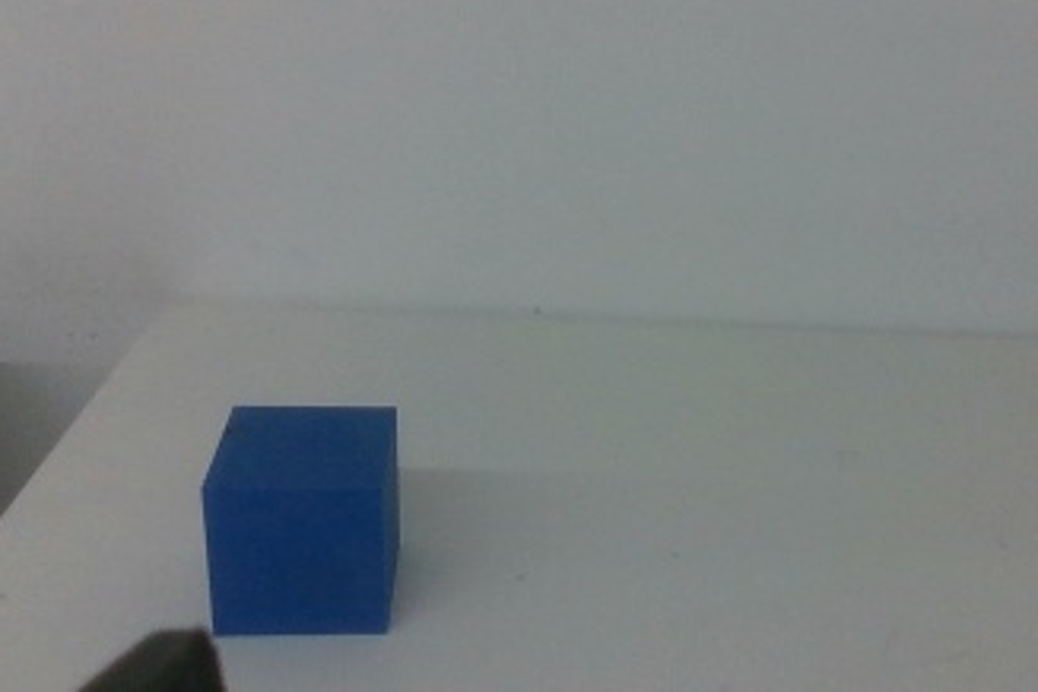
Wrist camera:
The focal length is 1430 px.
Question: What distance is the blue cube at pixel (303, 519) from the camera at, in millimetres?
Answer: 418 millimetres.

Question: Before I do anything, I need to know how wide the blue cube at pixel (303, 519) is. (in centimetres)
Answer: 5.5 centimetres.

